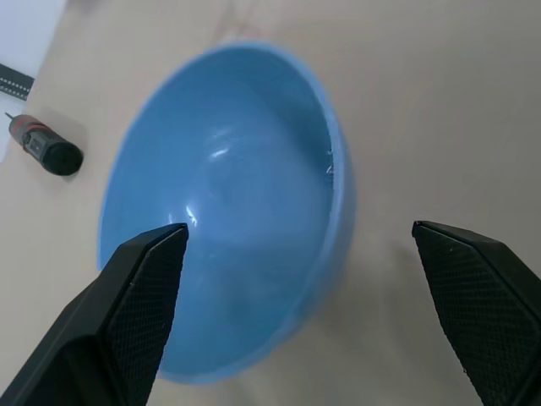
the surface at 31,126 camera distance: 0.408 metres
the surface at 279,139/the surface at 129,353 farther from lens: The surface at 279,139
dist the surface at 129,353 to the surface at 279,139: 0.134 metres
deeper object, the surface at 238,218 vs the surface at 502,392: The surface at 238,218
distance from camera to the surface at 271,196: 0.176 metres
